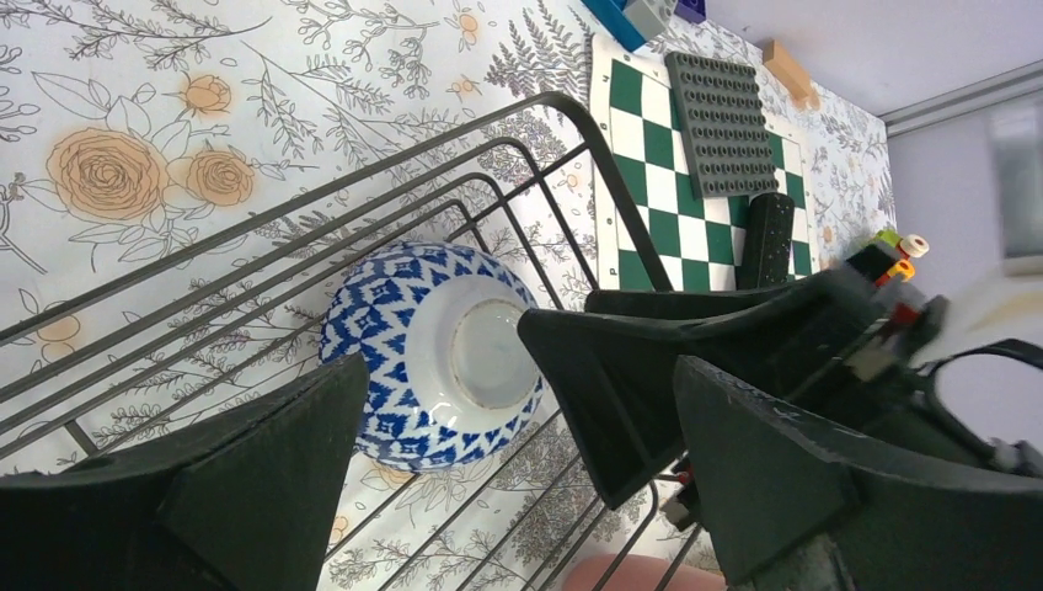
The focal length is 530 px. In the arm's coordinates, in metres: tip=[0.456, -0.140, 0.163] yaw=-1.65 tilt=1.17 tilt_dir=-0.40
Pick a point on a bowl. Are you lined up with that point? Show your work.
Bowl: at (432, 350)
Going straight down, the gripper lands at: (407, 377)
Offset right in the image ≈ 0.008 m
Offset up in the image ≈ 0.011 m
Image right, in the arm's axes = (cos(yaw), sin(yaw)) = (cos(-1.65), sin(-1.65)) = (-0.079, -0.997)
Image up, in the arm's axes = (-sin(yaw), cos(yaw)) = (0.997, -0.079)
Move = offset right × image right + offset up × image up = 0.008 × (-0.079, -0.997) + 0.011 × (0.997, -0.079) = (0.010, -0.009) m
Target = tip + move = (0.456, -0.140) + (0.010, -0.009) = (0.466, -0.149) m
Distance to move = √(0.010² + (-0.009)²) = 0.013 m
Lined up (within 0.02 m)? 0.013 < 0.02, so yes
